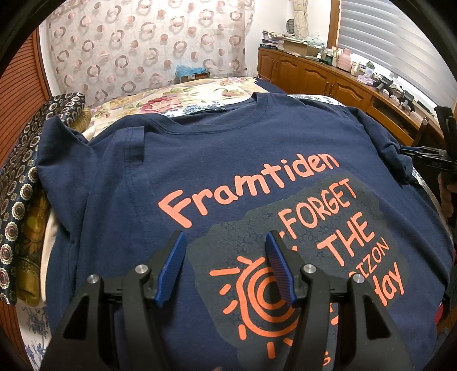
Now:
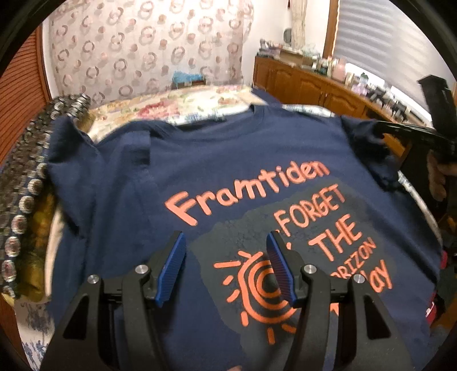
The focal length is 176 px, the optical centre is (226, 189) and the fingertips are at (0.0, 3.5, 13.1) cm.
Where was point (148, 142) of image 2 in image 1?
[142, 138]
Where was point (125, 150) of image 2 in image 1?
[118, 147]
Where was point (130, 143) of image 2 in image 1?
[123, 139]
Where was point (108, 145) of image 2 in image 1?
[102, 143]
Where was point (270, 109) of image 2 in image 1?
[274, 97]
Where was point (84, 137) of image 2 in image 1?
[78, 136]
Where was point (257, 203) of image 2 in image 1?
[259, 201]
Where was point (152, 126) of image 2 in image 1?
[147, 121]
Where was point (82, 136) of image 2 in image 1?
[74, 136]
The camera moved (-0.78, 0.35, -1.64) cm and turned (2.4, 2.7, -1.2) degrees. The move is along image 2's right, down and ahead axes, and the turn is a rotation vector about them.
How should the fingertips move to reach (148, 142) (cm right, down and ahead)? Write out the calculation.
Match in image 1: (142, 138)
Lens distortion: too large to triangulate
Depth by eye ≈ 19.0 cm
Right of the camera ≈ -9.3 cm
Down from the camera ≈ -5.6 cm
Offset = (right, down, depth) - fingertips = (-9.3, -5.6, 19.0) - (0.0, 3.5, 13.1) = (-9.3, -9.1, 5.9) cm
Between the fingers? no
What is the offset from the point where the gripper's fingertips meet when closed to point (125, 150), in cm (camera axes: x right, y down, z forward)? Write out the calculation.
Match in image 1: (118, 147)
Lens distortion: too large to triangulate
Depth by eye ≈ 17.2 cm
Right of the camera ≈ -11.5 cm
Down from the camera ≈ -4.5 cm
Offset = (right, down, depth) - fingertips = (-11.5, -4.5, 17.2) - (0.0, 3.5, 13.1) = (-11.5, -8.0, 4.1) cm
Between the fingers? no
